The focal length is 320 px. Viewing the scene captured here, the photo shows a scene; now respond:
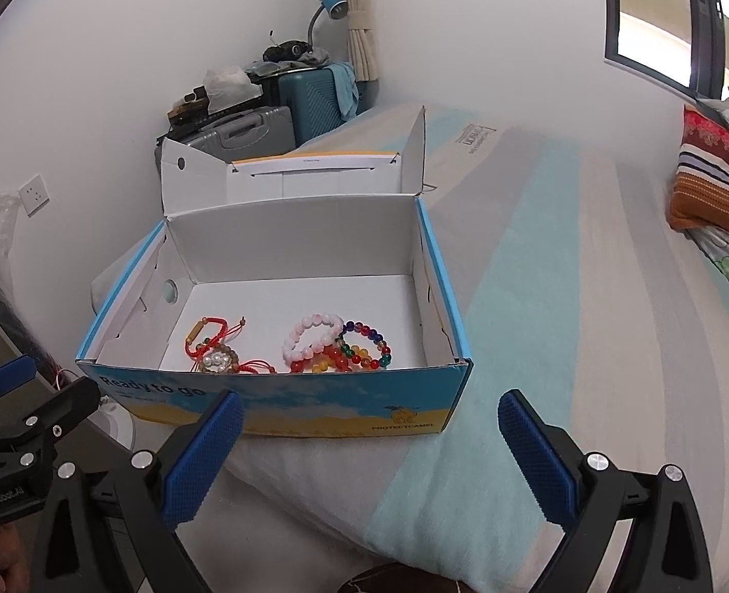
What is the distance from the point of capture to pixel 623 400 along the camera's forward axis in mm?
259

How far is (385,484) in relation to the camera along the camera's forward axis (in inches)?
9.40

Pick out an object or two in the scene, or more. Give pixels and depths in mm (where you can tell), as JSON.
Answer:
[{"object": "bed", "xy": [571, 306], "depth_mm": 372}, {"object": "pink bead bracelet", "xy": [314, 333]}, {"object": "open cardboard box", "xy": [314, 408], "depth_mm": 224}]

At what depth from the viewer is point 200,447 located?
74mm

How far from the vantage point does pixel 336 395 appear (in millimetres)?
209

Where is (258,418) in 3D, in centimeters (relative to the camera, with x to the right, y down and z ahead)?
(-8.9, 10.1, 24.0)

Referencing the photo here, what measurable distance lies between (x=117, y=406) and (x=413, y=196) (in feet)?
3.786

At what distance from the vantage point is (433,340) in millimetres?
287

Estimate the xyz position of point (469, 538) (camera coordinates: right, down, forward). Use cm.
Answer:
(8.5, 19.8, 19.3)

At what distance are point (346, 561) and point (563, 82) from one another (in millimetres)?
1655

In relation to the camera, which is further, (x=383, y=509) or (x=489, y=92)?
(x=489, y=92)

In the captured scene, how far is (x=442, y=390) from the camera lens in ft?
0.690

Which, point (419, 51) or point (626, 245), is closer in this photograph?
point (626, 245)

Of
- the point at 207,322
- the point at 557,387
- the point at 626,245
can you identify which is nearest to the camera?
the point at 557,387

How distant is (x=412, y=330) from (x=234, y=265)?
25.7 centimetres

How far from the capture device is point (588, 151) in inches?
34.47

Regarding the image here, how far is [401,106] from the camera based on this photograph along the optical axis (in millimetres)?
1147

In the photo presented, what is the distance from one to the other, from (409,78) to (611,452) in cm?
145.4
